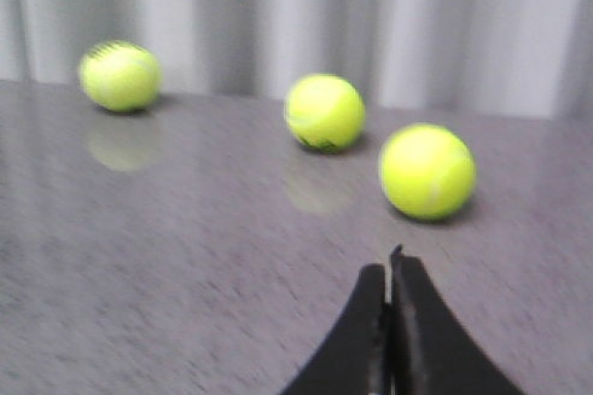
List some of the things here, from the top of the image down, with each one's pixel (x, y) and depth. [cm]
- yellow tennis ball: [123, 76]; 54.6 cm
- yellow tennis ball: [325, 112]; 49.9 cm
- yellow tennis ball: [428, 173]; 39.9 cm

